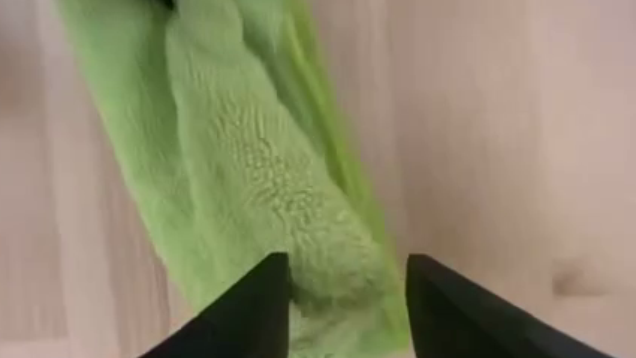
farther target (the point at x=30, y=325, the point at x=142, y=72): the point at x=30, y=325
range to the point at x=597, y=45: 0.158 meters
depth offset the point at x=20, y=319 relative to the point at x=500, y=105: 0.038 meters
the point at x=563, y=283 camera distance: 0.160 meters
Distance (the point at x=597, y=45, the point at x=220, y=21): 0.123 meters
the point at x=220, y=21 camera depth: 0.162 meters
